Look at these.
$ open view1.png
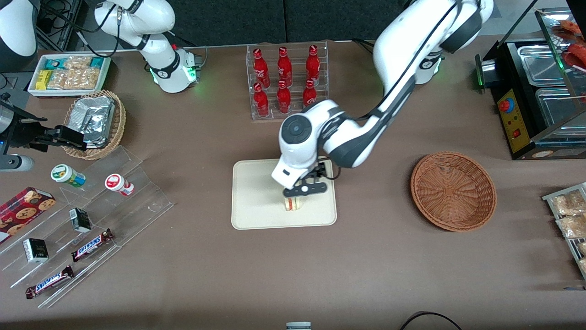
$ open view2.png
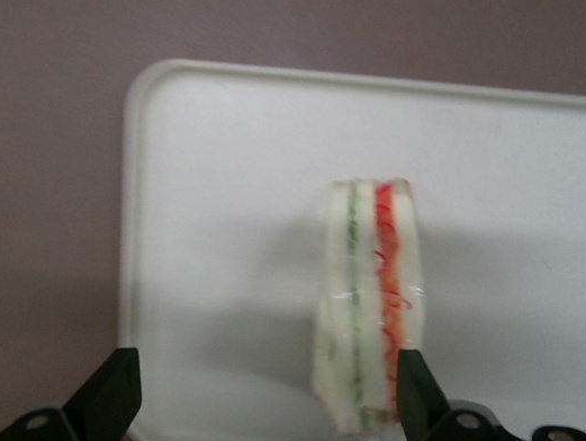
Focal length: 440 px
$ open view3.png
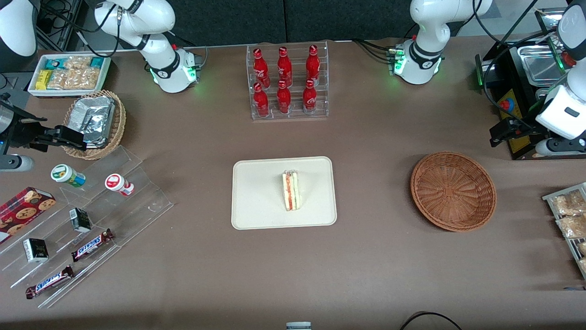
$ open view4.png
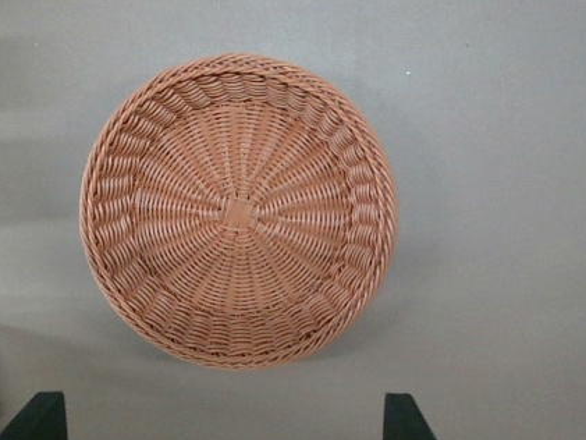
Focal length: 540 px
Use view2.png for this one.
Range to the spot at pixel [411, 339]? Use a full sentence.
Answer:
The camera's distance to the spot at pixel [411, 339] comes out to 223 mm.
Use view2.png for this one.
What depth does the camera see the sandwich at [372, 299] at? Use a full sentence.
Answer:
The camera is separated from the sandwich at [372, 299] by 230 mm.
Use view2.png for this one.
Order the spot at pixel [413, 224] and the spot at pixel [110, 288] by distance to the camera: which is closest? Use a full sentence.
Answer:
Between the spot at pixel [413, 224] and the spot at pixel [110, 288], the one that comes first in depth is the spot at pixel [413, 224].
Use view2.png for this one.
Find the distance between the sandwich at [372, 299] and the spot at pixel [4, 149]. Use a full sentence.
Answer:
The spot at pixel [4, 149] lies at a distance from the sandwich at [372, 299] of about 264 mm.
